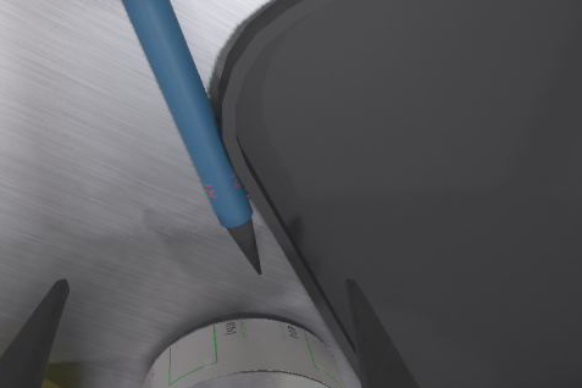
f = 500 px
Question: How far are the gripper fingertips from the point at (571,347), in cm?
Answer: 18.0 centimetres.

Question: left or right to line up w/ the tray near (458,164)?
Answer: Right.

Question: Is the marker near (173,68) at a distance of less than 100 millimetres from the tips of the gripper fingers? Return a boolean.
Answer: True

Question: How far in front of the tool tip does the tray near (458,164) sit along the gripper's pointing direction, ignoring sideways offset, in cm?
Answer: 4.7 centimetres.

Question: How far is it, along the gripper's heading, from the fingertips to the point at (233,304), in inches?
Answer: 1.1 inches.

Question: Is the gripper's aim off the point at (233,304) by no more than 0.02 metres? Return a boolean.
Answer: False

